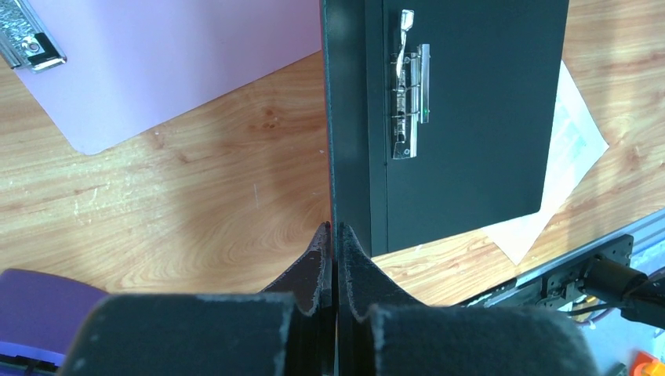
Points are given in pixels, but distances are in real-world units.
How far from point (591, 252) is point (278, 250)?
0.495 m

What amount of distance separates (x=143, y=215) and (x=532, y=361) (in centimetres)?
29.2

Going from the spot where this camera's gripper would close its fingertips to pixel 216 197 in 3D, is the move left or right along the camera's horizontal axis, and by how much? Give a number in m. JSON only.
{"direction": "left", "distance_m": 0.102}

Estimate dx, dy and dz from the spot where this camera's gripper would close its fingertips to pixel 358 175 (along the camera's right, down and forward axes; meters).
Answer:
(0.021, -0.032, 0.176)

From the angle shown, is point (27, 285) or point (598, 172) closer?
point (27, 285)

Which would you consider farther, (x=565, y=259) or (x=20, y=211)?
(x=565, y=259)

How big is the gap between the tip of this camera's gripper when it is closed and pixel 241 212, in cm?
16.9

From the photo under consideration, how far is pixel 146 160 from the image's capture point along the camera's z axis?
0.843 ft

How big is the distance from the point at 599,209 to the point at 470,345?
2.001 feet

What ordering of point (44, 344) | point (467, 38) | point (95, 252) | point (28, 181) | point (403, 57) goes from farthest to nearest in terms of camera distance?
point (467, 38) → point (403, 57) → point (95, 252) → point (28, 181) → point (44, 344)

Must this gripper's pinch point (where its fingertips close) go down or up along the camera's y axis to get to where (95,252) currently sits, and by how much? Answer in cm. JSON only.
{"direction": "down", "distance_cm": 3.0}

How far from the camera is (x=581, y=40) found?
0.402 meters

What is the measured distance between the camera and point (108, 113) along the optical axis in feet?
0.787

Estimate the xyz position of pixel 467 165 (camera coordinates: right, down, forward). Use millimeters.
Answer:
(142, -28, 373)

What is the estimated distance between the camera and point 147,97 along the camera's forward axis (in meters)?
0.247

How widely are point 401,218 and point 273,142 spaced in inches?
6.14

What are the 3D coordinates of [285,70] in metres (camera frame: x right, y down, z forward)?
(-0.044, -0.100, 0.279)

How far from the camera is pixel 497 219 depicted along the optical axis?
16.49 inches

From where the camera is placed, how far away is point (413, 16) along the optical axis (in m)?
0.302

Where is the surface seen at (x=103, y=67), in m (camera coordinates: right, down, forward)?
(-0.163, -0.086, 0.232)

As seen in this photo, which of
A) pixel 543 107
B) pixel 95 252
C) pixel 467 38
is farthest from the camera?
pixel 543 107

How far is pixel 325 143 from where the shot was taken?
1.014 feet

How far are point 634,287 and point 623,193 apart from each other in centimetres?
14.5

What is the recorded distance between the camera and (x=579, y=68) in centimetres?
41.3

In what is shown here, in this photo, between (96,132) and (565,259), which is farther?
(565,259)

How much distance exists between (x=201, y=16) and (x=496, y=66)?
28.7cm

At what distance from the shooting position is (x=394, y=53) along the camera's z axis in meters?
0.301
